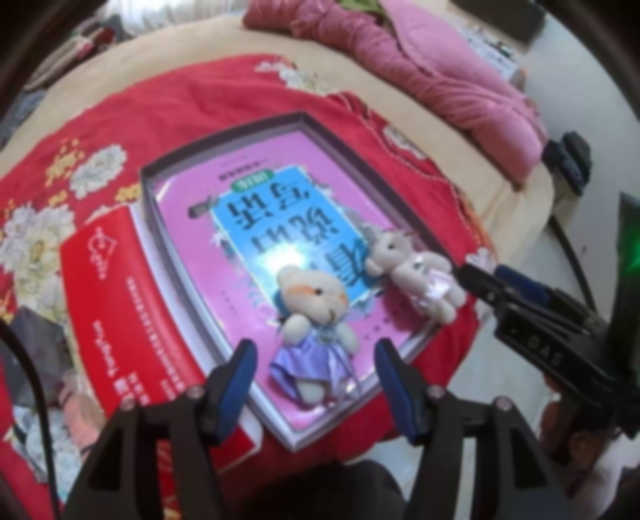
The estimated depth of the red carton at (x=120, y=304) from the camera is 10.3 cm.
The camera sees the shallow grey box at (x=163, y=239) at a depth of 18.8 cm.
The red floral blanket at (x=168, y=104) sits 28.4 cm from the camera.
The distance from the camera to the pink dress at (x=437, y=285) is 19.3 cm.
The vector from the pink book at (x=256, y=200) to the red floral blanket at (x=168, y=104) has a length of 29.8 cm.
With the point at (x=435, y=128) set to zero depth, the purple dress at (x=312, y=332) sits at -23.4 cm.
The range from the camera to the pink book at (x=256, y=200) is 23.9 cm.
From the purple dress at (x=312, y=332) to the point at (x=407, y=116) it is 48.5 cm.
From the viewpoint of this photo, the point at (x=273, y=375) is 16.0 cm away.
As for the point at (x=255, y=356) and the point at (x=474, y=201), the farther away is the point at (x=474, y=201).
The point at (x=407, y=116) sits 40.7 cm from the camera.
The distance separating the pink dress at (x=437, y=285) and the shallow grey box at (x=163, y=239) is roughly 24.5 cm.
